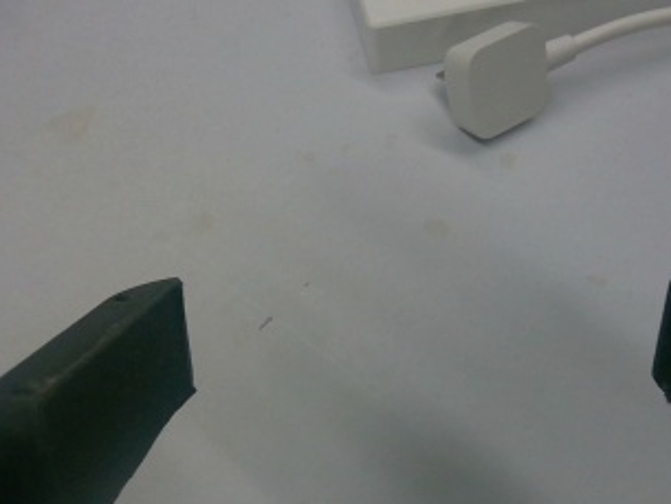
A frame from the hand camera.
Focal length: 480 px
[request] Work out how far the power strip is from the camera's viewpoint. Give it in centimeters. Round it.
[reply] Around 20 cm
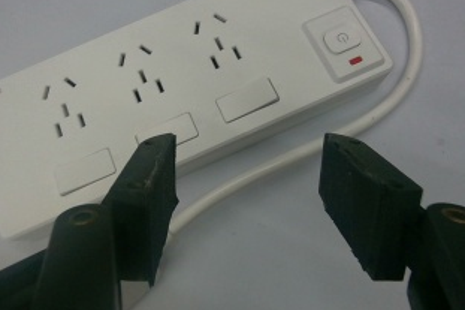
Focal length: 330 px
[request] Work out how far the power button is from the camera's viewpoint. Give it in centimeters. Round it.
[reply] Around 17 cm
